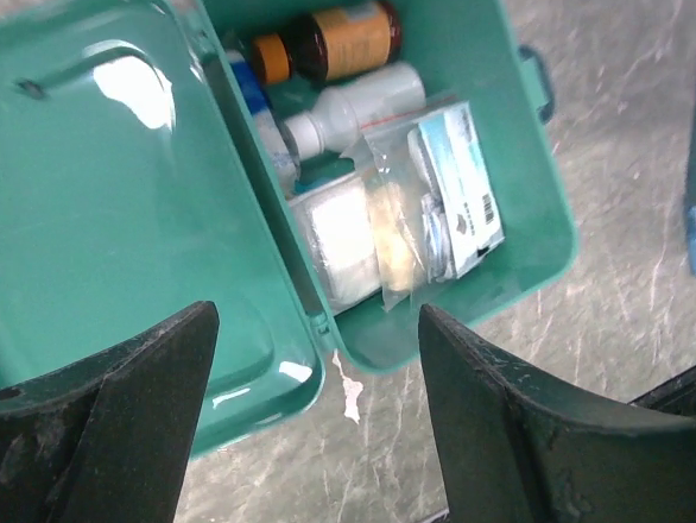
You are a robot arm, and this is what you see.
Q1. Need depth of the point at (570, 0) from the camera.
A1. around 42 cm

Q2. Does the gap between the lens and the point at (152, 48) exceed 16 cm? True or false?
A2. true

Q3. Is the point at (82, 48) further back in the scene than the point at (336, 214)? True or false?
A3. false

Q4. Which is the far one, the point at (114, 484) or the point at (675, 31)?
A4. the point at (675, 31)

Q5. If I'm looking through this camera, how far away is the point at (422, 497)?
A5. around 39 cm

